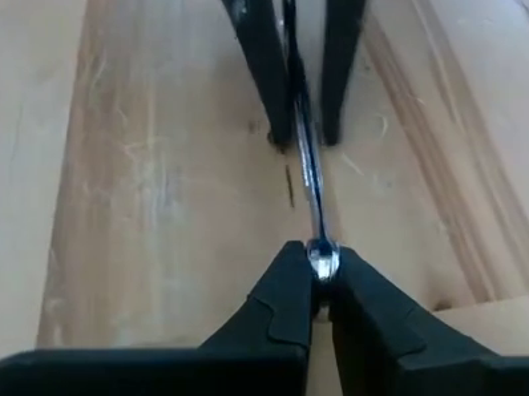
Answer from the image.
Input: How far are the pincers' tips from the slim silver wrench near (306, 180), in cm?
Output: 3.3
